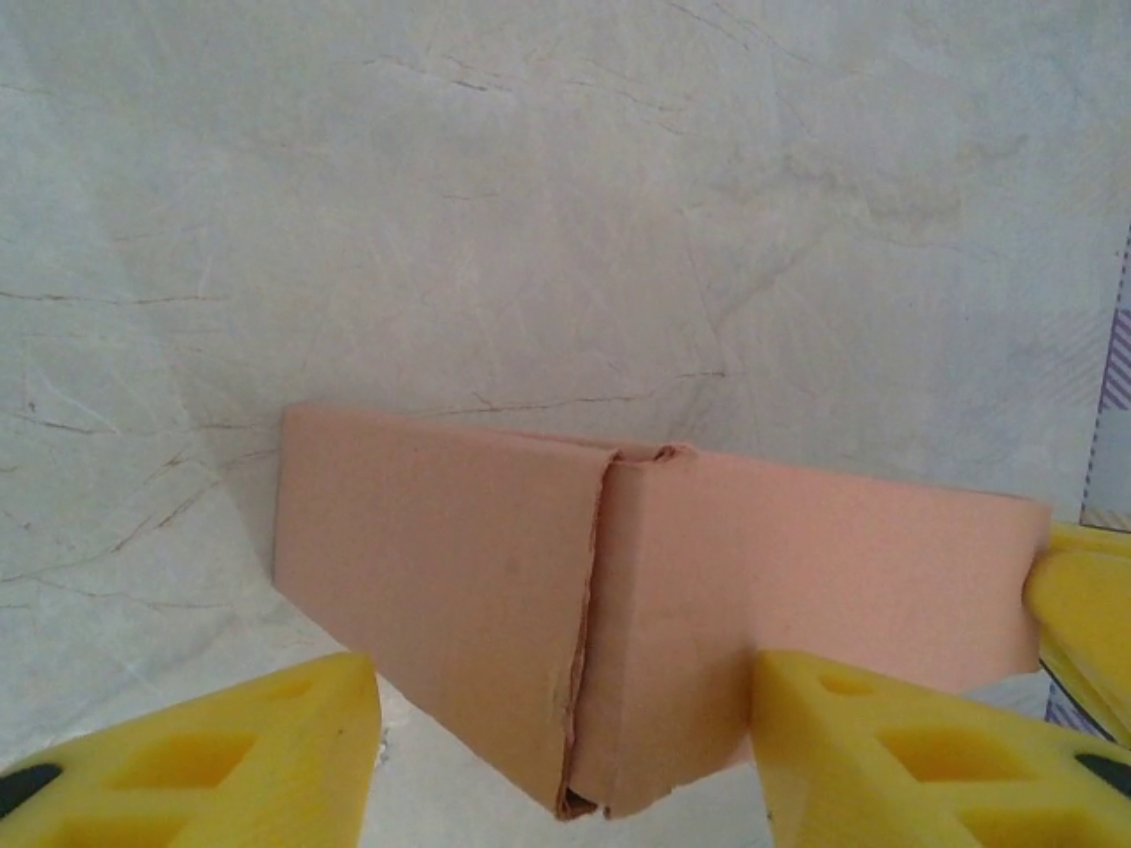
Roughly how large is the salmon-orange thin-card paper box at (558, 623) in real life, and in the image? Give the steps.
Physical span ≈ 15.5 cm
Opposite edges: (283, 593), (1005, 674)
Span in pixels = √((1005 - 283)² + (674 - 593)²) = 727 px
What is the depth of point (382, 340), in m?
0.162
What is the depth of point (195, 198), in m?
0.134
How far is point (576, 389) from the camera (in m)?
0.201
